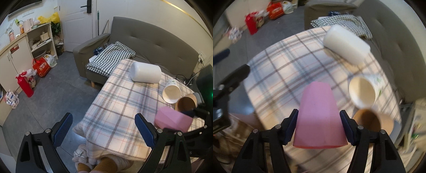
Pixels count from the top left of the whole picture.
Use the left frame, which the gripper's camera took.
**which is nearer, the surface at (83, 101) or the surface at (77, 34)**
the surface at (83, 101)

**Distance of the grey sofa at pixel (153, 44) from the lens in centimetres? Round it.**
66cm

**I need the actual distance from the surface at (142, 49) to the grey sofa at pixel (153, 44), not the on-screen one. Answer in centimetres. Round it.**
15cm

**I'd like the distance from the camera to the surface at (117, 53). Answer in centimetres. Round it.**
71cm

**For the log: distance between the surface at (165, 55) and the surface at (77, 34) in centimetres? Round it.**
142cm

